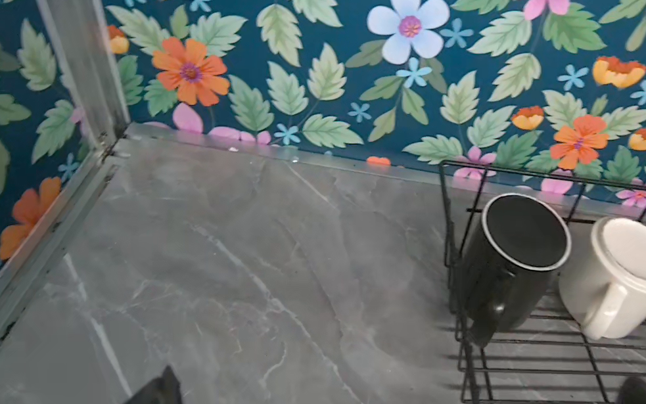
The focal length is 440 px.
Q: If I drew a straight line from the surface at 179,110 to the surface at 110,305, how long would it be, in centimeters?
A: Best guess: 24.9 cm.
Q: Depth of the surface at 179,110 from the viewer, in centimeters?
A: That's 60.0 cm.
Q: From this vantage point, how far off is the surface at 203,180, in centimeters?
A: Estimated at 54.4 cm.
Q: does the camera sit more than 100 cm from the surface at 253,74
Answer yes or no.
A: No.
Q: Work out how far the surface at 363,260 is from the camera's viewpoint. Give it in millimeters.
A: Looks like 485 mm.
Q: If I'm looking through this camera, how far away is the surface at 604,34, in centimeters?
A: It's roughly 42.5 cm from the lens.
